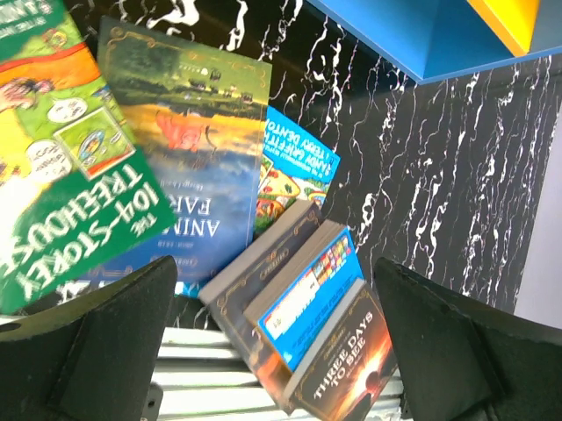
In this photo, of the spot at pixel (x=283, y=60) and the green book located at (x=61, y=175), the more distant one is the spot at pixel (x=283, y=60).
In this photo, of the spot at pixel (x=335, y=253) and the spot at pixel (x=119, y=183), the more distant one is the spot at pixel (x=335, y=253).
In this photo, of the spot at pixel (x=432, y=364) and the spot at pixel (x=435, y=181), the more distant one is the spot at pixel (x=435, y=181).
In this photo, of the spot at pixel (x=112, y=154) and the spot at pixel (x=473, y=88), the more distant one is the spot at pixel (x=473, y=88).
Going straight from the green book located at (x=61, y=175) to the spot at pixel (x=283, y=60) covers 24.6 cm.
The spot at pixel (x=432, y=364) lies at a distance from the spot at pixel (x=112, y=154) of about 24.5 cm.
